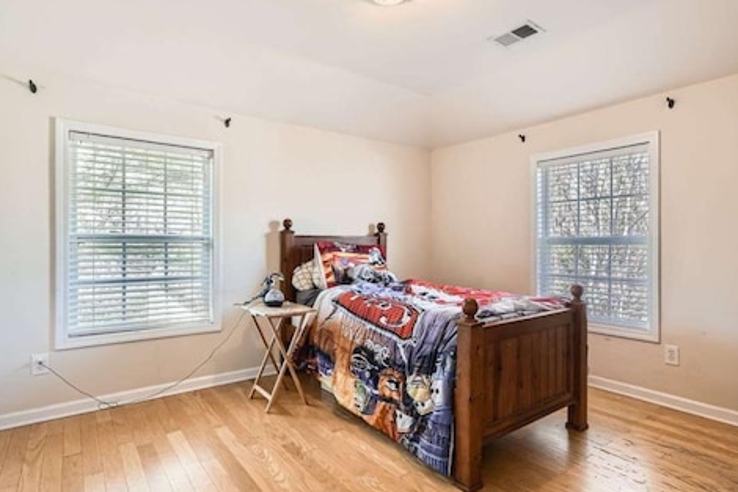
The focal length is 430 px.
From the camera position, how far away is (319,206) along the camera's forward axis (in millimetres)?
4044

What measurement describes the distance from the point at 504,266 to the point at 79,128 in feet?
11.6

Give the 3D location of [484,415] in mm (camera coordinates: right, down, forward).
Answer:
(574, 834, 2066)

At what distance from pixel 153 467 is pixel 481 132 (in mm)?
3691

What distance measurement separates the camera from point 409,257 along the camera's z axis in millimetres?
4703

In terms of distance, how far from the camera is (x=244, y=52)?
3014mm

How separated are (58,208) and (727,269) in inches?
173

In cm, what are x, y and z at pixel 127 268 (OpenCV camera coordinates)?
(-172, 16, 319)

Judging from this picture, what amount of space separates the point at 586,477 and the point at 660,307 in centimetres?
154

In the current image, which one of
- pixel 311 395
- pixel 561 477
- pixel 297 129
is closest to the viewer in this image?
pixel 561 477

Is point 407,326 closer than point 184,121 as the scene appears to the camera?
Yes

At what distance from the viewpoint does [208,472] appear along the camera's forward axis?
86.6 inches

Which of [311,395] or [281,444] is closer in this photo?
[281,444]

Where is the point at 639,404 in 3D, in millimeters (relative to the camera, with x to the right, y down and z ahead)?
(1952, 1139, 2949)

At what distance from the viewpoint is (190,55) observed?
9.79 feet

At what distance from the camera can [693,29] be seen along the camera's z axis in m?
2.41

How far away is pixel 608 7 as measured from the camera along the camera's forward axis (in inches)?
93.4

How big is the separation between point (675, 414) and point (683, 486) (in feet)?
3.36

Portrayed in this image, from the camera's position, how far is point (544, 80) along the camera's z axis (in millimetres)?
3228

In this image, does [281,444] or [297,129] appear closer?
[281,444]

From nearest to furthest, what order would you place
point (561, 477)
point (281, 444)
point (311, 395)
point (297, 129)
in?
point (561, 477)
point (281, 444)
point (311, 395)
point (297, 129)

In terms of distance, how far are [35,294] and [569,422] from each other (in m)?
3.51

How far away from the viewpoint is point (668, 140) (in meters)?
2.92
